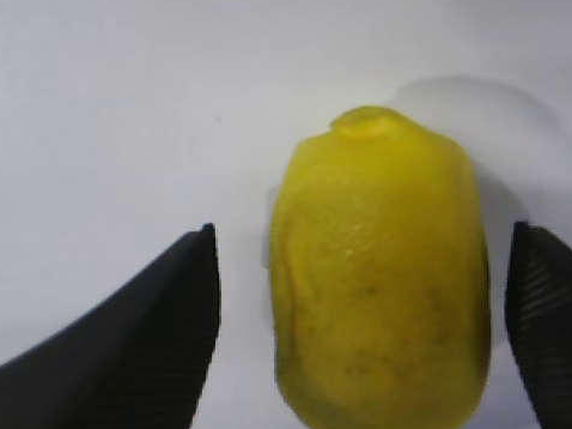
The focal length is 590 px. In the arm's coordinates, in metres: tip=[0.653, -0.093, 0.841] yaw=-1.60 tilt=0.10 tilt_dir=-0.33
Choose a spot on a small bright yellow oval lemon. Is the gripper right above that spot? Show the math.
Small bright yellow oval lemon: pixel (377, 298)
Where the gripper would land: (362, 266)
Gap right in the picture ~ 0.001 m
Gap up in the picture ~ 0.009 m (measured parallel to the ground, though from here the point appears below the landing spot)
Picture right, in the arm's axes = (cos(yaw), sin(yaw)) = (cos(-1.60), sin(-1.60)) = (-0.029, -1.000)
Picture up, in the arm's axes = (-sin(yaw), cos(yaw)) = (1.000, -0.029)
Move = gap right * picture right + gap up * picture up = 0.001 * (-0.029, -1.000) + 0.009 * (1.000, -0.029) = (0.009, -0.001) m
New position = tip + move = (0.653, -0.093) + (0.009, -0.001) = (0.662, -0.094) m
Distance to move = sqrt(0.009**2 + (-0.001)**2) = 0.009 m
Lined up (within 0.02 m)? 0.009 < 0.02, so yes
